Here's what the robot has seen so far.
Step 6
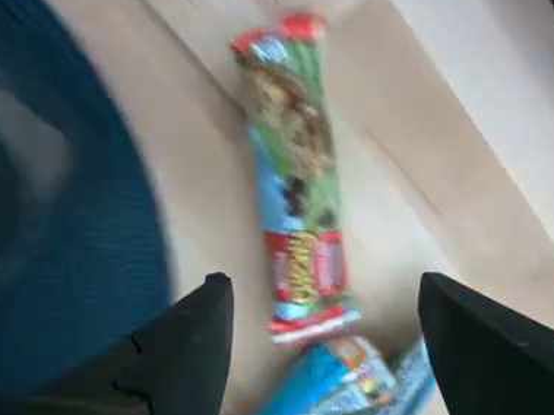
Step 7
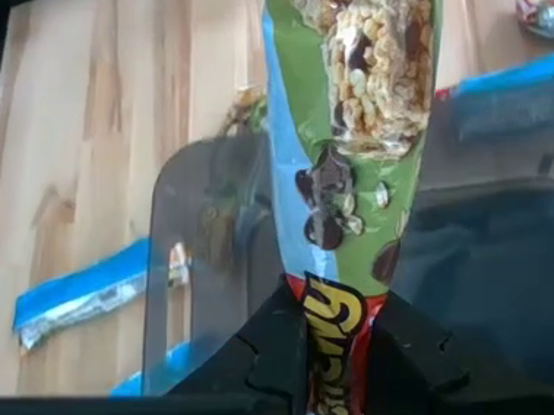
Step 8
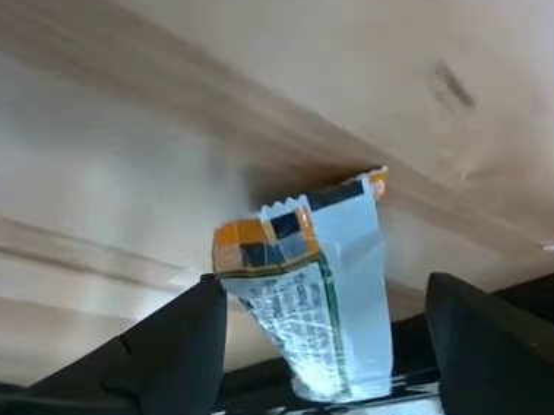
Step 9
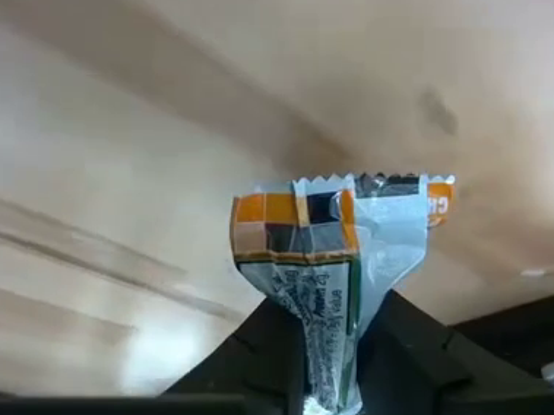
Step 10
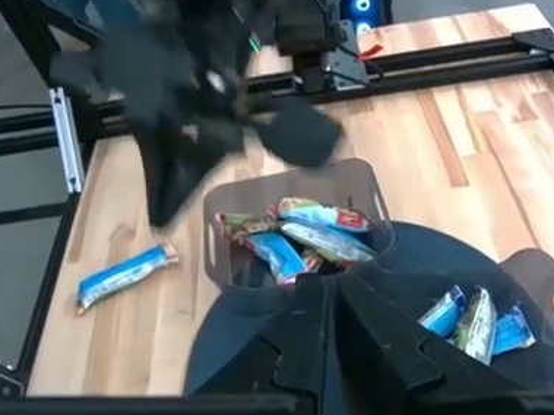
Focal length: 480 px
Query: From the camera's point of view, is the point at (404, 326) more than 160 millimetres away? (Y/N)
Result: N.
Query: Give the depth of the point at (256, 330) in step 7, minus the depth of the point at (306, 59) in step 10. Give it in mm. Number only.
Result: -622
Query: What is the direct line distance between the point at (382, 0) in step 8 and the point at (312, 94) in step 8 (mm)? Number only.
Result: 20
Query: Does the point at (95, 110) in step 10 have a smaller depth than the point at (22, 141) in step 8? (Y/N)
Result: N.
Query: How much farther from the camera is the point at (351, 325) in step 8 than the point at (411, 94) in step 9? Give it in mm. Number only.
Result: 27
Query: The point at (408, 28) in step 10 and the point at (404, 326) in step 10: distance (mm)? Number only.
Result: 850
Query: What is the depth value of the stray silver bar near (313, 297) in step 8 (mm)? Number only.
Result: 104
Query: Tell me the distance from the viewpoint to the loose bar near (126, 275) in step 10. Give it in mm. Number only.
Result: 575
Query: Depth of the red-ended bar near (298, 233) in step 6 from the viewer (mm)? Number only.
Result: 195
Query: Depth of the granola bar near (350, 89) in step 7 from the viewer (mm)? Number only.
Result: 75
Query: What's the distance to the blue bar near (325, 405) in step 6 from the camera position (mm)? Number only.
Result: 208
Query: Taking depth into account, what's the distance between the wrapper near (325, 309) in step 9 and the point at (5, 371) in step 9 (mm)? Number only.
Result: 238
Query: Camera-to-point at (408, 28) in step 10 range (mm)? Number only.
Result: 831
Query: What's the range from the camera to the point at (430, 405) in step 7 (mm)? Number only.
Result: 60
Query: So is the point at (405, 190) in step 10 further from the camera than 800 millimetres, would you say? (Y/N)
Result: N.
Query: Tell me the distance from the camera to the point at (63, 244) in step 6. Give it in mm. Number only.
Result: 211
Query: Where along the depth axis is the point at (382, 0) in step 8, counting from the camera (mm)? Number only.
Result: 64
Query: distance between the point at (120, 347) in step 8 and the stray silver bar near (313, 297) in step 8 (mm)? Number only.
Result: 46
